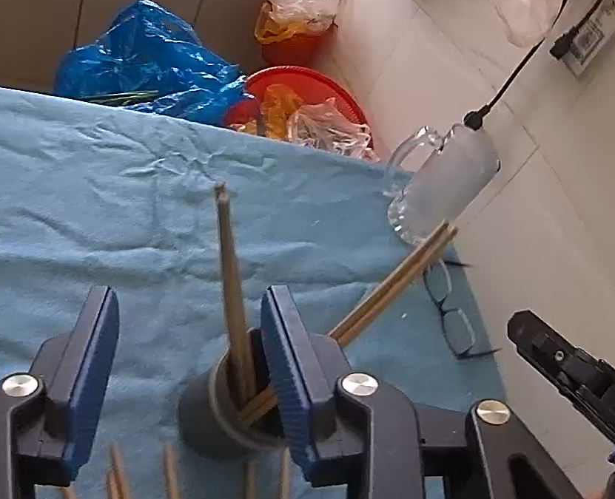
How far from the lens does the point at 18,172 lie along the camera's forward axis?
364mm

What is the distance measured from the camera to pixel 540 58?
62.5cm

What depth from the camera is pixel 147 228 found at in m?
0.409

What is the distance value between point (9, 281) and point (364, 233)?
0.398m

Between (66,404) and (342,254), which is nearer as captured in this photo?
(66,404)

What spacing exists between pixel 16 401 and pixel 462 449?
8.5 cm

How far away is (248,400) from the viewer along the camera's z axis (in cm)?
26.5

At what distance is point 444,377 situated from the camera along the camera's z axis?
48.7 centimetres

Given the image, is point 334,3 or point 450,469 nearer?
point 450,469

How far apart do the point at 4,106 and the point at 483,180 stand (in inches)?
21.97

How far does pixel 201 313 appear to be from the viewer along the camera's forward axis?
389 mm

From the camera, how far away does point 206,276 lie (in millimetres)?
413

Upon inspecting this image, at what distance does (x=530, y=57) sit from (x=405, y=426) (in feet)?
2.392

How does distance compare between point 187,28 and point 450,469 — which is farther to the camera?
point 187,28

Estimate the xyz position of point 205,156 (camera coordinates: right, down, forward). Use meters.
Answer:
(-0.115, -0.106, 0.500)

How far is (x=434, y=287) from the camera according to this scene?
1.843 ft

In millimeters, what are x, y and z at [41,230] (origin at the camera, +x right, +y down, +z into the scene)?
(-229, -12, 347)

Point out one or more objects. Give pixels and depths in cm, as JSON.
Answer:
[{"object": "blue cloth", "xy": [18, 221], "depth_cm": 34.0}, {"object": "cup", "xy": [207, 418], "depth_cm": 28.1}]
